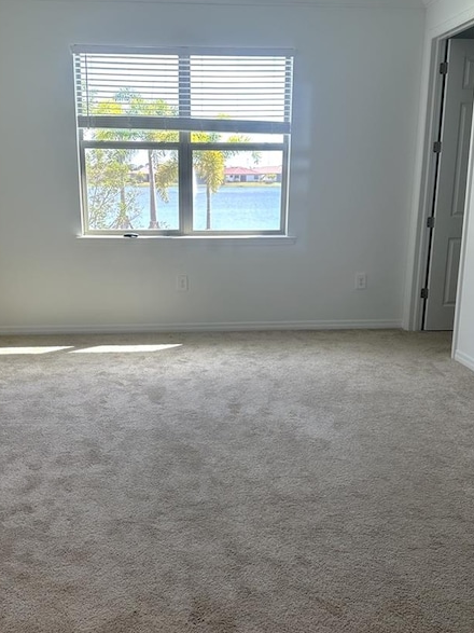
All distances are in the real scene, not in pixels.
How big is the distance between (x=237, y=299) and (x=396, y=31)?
7.97ft

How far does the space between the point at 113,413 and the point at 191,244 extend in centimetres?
197

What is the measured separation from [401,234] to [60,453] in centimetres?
345

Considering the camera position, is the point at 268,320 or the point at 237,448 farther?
the point at 268,320

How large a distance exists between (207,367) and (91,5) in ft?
9.20

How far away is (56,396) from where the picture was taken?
3.45 meters

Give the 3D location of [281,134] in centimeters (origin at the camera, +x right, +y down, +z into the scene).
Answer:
(35, -146, 477)

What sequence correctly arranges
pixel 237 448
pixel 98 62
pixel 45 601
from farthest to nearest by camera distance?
pixel 98 62 > pixel 237 448 > pixel 45 601

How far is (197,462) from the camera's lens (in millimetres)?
2698

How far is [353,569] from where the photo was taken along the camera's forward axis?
1983 mm

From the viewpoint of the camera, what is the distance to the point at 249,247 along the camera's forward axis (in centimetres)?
489

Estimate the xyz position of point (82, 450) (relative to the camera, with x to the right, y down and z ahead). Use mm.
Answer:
(-739, 638, 2780)

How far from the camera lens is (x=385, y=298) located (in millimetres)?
5132

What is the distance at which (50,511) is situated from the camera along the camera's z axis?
226cm

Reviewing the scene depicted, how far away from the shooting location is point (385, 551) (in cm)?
209

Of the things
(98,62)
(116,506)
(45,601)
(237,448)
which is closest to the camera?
(45,601)

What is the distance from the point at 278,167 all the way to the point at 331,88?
0.72 meters

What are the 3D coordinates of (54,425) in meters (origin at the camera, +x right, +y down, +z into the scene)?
(-0.96, 0.57, 3.05)

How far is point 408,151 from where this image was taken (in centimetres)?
489

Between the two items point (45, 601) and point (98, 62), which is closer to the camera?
point (45, 601)

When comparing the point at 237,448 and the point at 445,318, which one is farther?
the point at 445,318

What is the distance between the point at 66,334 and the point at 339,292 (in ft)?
7.63

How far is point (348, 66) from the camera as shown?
4.69 metres
